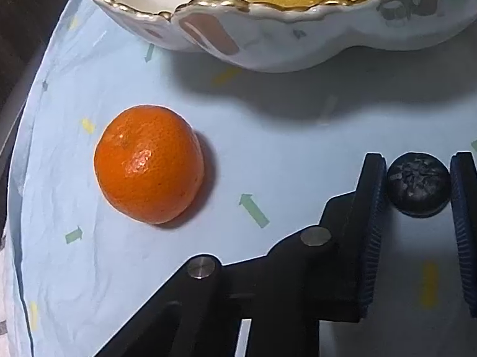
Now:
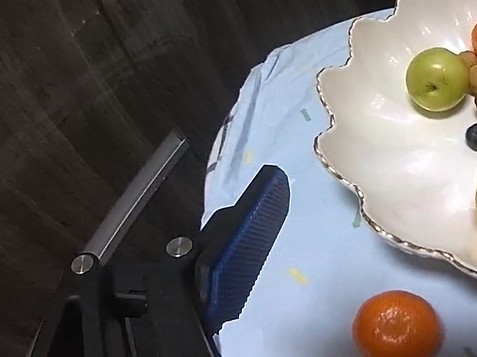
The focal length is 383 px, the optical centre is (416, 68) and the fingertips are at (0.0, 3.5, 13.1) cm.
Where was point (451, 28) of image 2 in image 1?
out of view
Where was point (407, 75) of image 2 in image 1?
out of view
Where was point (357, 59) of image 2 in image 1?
out of view
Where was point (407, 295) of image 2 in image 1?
[154, 106]
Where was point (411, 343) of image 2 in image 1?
[156, 174]
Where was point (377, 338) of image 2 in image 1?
[114, 169]
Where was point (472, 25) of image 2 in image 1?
out of view
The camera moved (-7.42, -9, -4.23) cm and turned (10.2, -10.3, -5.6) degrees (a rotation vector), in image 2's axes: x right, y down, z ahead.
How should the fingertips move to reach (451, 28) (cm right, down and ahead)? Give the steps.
Match in image 1: out of view, so can't triangulate
Depth by eye ≈ 33.4 cm
Right of the camera = (x - centre x) · depth / focal length = (451 - 416) · 33.4 / 383 = 3.1 cm
Down from the camera = (y - centre y) · depth / focal length = (28 - 68) · 33.4 / 383 = -3.5 cm
Offset = (right, down, depth) - fingertips = (3.1, -3.5, 33.4) - (0.0, 3.5, 13.1) = (3.1, -7.0, 20.3) cm
If I closed now, would that point be between the fingertips? no
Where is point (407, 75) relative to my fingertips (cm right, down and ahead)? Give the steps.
Match in image 1: out of view, so can't triangulate
Depth by eye ≈ 28.3 cm
Right of the camera = (x - centre x) · depth / focal length = (407 - 416) · 28.3 / 383 = -0.7 cm
Down from the camera = (y - centre y) · depth / focal length = (75 - 68) · 28.3 / 383 = 0.5 cm
Offset = (right, down, depth) - fingertips = (-0.7, 0.5, 28.3) - (0.0, 3.5, 13.1) = (-0.7, -3.0, 15.2) cm
If I closed now, would that point be between the fingertips? no
